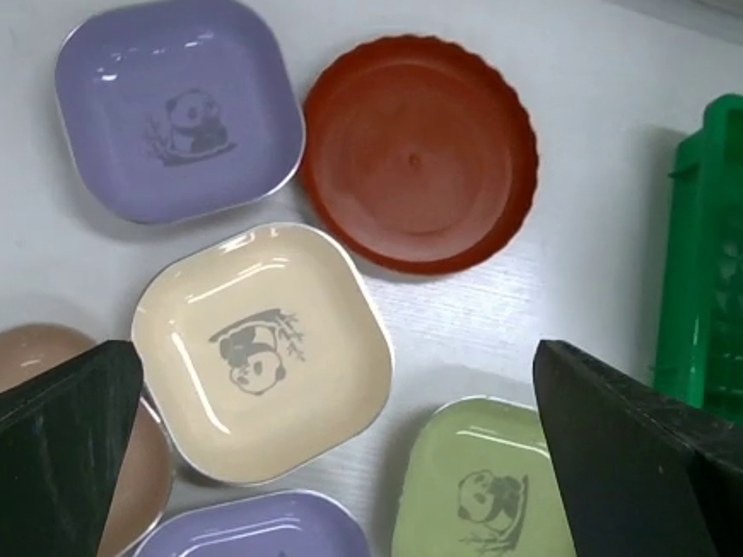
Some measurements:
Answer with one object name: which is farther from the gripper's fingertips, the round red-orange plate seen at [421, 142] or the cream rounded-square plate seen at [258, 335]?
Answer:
The round red-orange plate
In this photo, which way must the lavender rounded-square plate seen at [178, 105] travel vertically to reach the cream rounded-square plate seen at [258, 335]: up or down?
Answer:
Down
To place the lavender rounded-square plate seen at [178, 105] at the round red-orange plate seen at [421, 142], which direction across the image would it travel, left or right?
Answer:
Right
